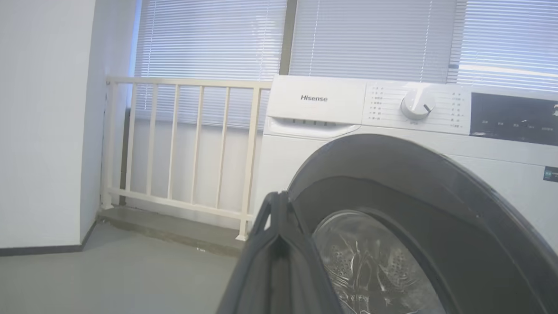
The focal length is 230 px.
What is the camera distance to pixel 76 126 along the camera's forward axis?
114.8 centimetres

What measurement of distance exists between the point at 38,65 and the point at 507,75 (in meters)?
2.330

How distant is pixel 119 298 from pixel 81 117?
0.867 metres

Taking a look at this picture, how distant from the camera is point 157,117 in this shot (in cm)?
146.1

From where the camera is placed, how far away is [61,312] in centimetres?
78.4

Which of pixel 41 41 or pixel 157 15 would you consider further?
pixel 157 15

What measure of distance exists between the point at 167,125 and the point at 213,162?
15.10 inches

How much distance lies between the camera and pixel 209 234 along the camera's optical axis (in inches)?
55.24

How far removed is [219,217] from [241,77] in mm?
864

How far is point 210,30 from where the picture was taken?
1.434 m

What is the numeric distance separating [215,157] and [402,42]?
4.030 feet

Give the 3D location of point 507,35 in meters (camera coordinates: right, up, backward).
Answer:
(1.226, 0.654, -1.159)

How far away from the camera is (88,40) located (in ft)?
3.723

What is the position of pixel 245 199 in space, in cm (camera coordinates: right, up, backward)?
(-18.3, -23.2, -127.9)

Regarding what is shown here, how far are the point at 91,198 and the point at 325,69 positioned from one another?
1538 millimetres

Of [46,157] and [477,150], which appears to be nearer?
[477,150]

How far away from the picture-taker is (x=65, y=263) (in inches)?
41.78

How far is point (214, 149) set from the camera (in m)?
1.366

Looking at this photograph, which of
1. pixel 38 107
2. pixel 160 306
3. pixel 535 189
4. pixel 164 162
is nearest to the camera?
pixel 535 189

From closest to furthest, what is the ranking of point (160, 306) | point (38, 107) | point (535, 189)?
1. point (535, 189)
2. point (160, 306)
3. point (38, 107)

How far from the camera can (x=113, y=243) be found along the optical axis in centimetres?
130.4

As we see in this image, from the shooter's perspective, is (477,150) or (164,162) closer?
(477,150)

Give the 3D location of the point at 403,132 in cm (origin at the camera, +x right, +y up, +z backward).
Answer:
(22.3, 4.3, -41.3)
